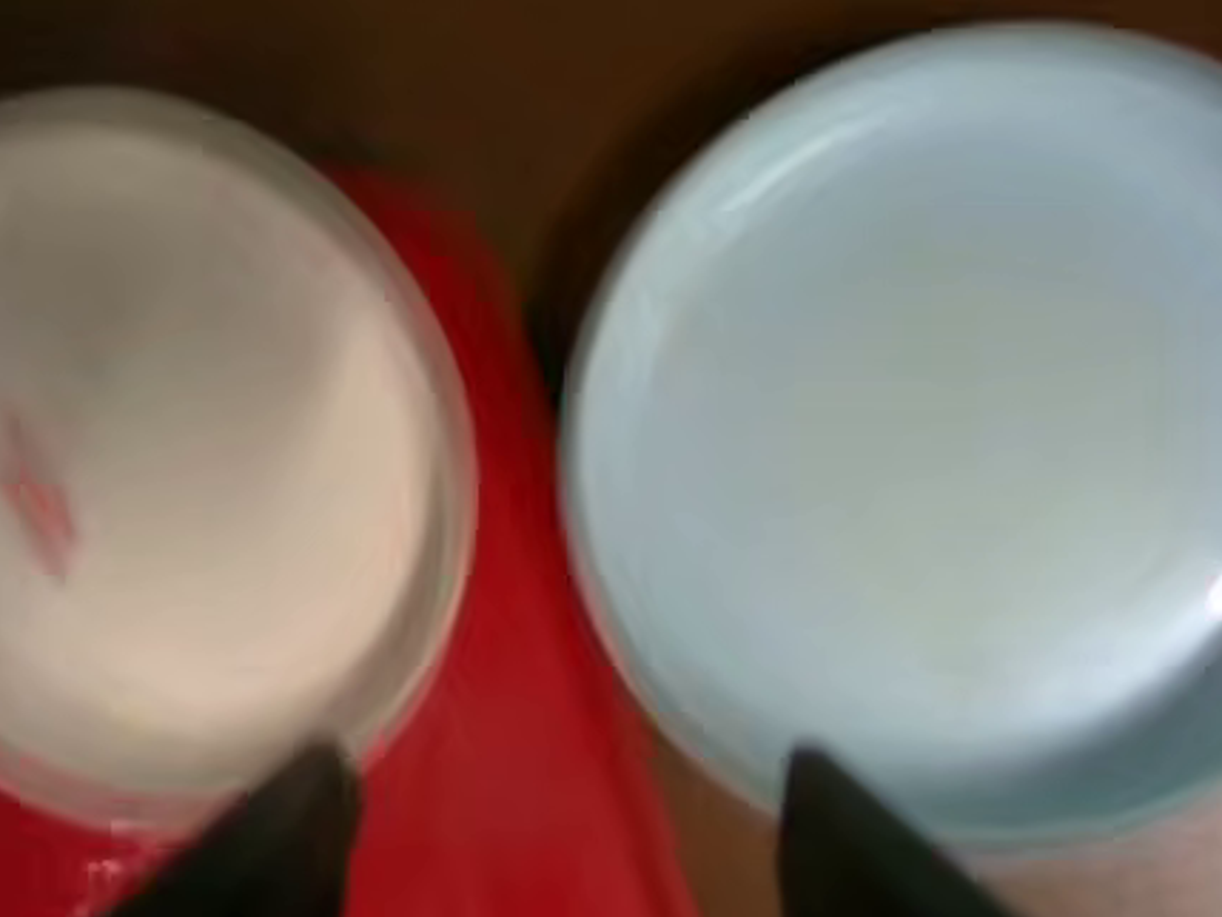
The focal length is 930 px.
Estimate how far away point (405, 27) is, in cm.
24.9
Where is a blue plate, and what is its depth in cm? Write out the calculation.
Position in the image: (995, 405)
Edges: (967, 30), (1041, 841)
Size in the image = √((1041 − 967)² + (841 − 30)²) = 814 px
Physical size ≈ 19.7 cm
Distance = focal length × physical size / size in the image = 930 × 19.7 / 814 = 22.5 cm
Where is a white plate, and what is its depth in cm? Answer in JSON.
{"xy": [123, 451], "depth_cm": 26.6}
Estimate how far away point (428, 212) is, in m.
0.251
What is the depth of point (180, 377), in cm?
26.0
